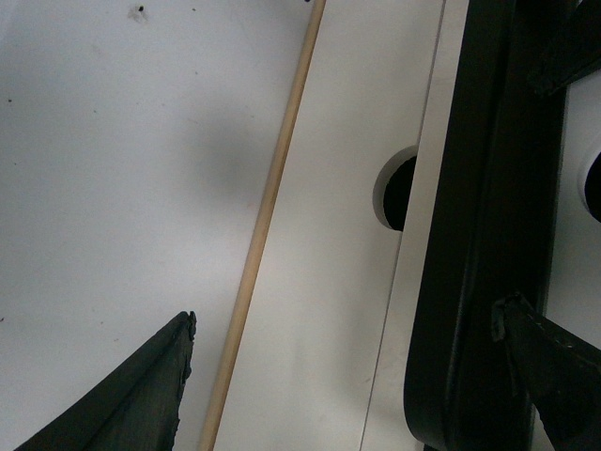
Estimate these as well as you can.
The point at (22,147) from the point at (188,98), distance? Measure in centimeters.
around 9.3 centimeters
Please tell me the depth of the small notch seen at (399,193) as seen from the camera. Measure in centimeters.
around 17.3 centimeters
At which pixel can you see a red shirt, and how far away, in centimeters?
not in frame
